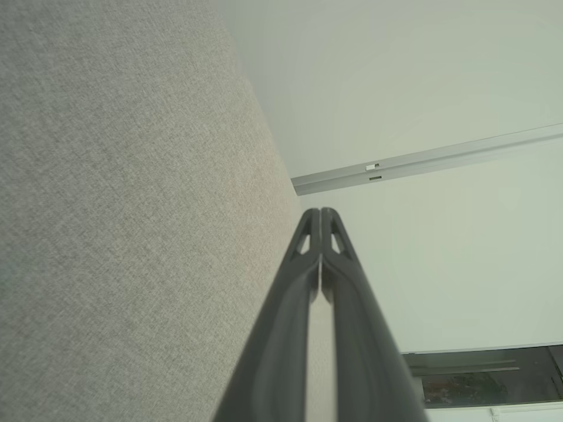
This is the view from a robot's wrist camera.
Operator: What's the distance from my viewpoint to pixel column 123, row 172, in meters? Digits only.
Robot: 0.182
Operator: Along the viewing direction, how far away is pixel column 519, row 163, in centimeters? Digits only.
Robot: 68.6
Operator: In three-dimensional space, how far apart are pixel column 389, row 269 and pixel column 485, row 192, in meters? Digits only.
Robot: 0.408
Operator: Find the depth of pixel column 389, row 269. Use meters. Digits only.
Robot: 1.004
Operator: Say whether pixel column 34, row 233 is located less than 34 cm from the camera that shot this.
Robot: Yes.
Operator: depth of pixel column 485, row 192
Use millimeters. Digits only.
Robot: 756
